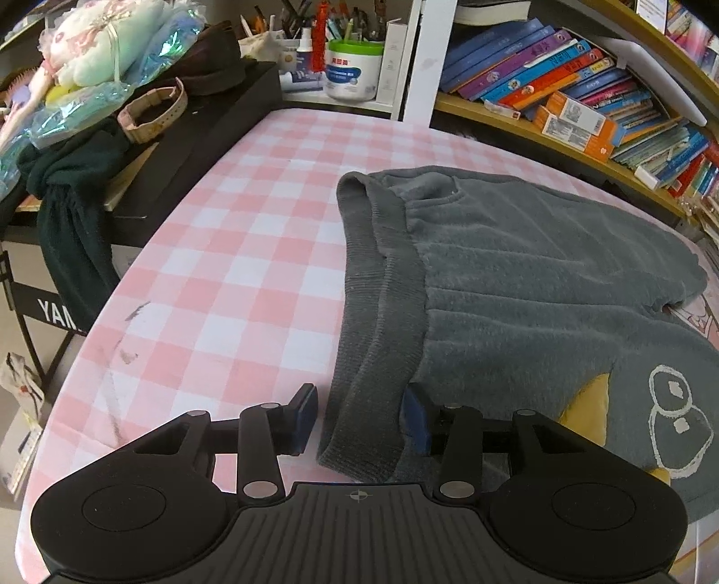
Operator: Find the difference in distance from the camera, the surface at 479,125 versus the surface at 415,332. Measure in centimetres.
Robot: Roughly 30 cm farther from the camera.
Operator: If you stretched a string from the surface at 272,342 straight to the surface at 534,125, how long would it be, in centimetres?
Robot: Somewhere around 55 cm.
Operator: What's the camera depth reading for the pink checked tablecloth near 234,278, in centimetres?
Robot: It's 21 cm away.
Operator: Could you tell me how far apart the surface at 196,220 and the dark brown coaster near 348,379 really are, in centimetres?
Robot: I can't find the dark brown coaster in this picture.
